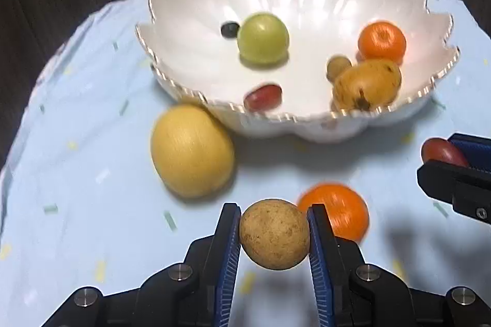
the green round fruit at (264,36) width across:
5 centimetres
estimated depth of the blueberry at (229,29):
32 centimetres
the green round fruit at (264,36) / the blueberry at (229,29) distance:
7 centimetres
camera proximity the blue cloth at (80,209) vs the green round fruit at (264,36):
the blue cloth
